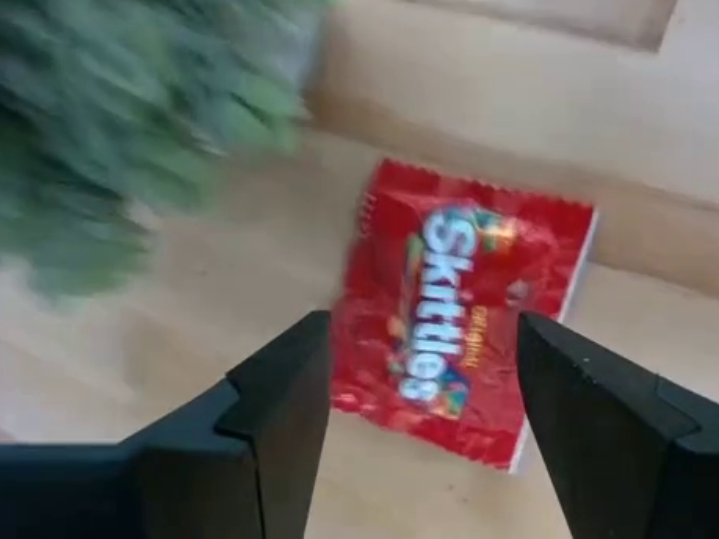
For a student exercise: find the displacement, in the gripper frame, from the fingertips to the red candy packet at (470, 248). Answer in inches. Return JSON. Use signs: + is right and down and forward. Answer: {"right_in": 0.5, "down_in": -0.2, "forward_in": 1.7}
